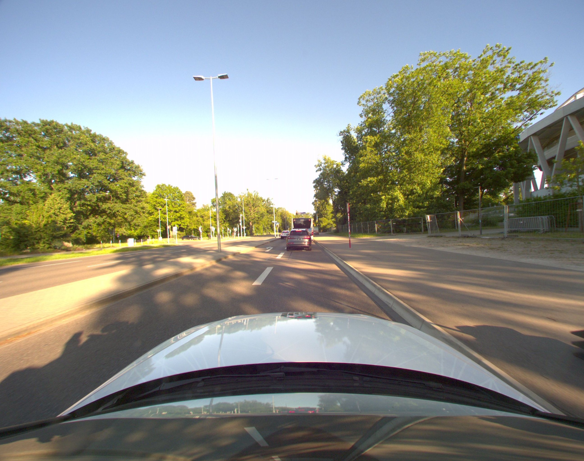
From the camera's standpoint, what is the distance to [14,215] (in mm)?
27925

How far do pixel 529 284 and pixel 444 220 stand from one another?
95.4ft

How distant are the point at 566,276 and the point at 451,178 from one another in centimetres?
4000

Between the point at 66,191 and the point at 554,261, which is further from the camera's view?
the point at 66,191

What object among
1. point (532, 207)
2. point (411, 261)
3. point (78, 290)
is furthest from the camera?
point (532, 207)

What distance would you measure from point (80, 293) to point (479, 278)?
30.9ft

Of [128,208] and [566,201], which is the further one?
[128,208]

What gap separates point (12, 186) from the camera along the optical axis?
97.6 ft

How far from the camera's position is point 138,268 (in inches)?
343

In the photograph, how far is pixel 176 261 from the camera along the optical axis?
10404 mm

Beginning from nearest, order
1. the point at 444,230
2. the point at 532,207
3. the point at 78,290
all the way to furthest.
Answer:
1. the point at 78,290
2. the point at 532,207
3. the point at 444,230

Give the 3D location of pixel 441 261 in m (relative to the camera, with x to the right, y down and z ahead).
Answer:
(5.15, 1.12, 7.73)

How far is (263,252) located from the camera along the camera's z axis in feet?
50.2

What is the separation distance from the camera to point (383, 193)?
32864mm

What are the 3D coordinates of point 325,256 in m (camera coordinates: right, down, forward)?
(1.69, 1.54, 12.69)

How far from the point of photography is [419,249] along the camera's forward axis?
11.3m

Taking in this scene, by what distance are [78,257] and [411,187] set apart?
35.5 metres

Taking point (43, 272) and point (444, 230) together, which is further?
point (444, 230)

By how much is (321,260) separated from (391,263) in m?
3.80

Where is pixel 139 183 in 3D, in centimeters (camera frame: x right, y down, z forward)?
(-2884, -831, 4020)

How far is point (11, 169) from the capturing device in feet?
114

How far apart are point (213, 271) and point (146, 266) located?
3184mm

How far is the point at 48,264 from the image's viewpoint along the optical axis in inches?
495
